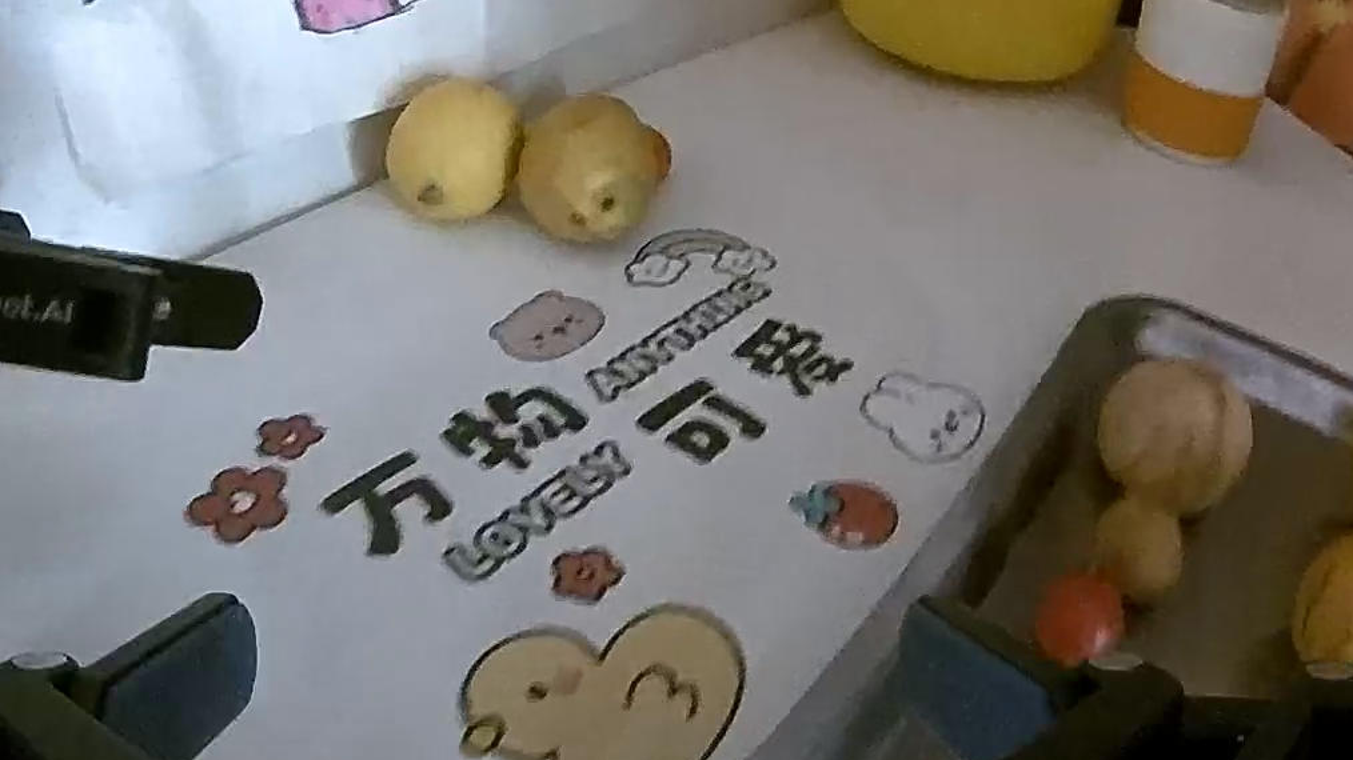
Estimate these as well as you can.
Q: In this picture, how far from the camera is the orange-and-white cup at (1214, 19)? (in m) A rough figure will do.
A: 0.40 m
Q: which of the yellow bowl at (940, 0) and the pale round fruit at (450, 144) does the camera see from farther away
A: the yellow bowl
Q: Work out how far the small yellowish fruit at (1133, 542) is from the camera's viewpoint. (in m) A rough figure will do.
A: 0.24 m
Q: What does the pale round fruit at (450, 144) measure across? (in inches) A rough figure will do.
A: 2 in
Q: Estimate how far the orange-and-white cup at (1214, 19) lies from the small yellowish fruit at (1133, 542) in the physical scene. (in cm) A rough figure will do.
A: 32 cm
